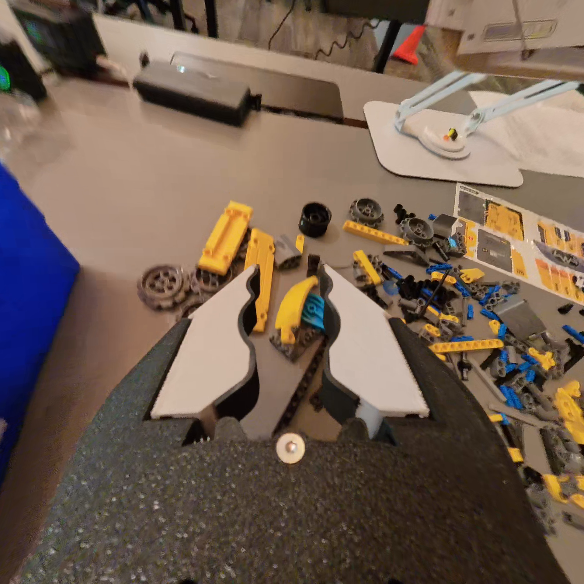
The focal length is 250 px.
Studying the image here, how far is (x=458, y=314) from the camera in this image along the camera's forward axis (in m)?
0.236

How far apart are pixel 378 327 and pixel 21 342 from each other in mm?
204

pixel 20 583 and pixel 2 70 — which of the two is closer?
pixel 20 583

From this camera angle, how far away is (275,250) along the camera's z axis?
23.0 cm

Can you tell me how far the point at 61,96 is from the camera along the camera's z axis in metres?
0.288

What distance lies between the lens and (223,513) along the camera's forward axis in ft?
0.141

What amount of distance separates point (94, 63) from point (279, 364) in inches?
17.15

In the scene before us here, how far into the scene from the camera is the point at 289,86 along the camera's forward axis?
37.7 cm

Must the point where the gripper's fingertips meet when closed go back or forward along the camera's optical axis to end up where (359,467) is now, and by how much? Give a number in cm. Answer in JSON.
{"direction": "back", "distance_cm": 10.4}

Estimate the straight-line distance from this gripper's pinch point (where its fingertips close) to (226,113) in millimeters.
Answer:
266

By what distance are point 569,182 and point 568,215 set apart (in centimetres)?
8.7

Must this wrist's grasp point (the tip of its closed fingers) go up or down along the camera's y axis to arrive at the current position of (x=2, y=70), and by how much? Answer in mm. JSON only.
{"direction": "up", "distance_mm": 206}

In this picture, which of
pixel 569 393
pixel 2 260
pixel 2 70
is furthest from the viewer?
pixel 2 70

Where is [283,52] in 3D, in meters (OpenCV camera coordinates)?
(-0.072, -1.912, 1.953)

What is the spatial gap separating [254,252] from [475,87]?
139.6cm

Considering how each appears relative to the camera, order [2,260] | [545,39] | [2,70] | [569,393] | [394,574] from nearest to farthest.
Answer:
1. [394,574]
2. [2,260]
3. [545,39]
4. [569,393]
5. [2,70]

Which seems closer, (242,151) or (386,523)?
(386,523)

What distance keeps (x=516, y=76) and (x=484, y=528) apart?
33.0 centimetres

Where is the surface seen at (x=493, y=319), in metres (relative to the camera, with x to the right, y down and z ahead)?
(0.200, 0.027, 0.243)

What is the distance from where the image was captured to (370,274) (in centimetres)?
23.8

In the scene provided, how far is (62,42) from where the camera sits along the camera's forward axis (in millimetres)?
282

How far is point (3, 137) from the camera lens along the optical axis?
8.78 inches

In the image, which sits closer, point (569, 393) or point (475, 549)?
point (475, 549)

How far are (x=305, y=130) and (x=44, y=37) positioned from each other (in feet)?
1.040

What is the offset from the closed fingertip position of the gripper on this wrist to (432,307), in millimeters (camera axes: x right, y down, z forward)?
(132, 29, 78)

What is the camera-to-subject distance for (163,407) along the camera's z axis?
6.3 cm

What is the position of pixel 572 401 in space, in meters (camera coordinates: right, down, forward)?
(0.239, 0.093, 0.209)
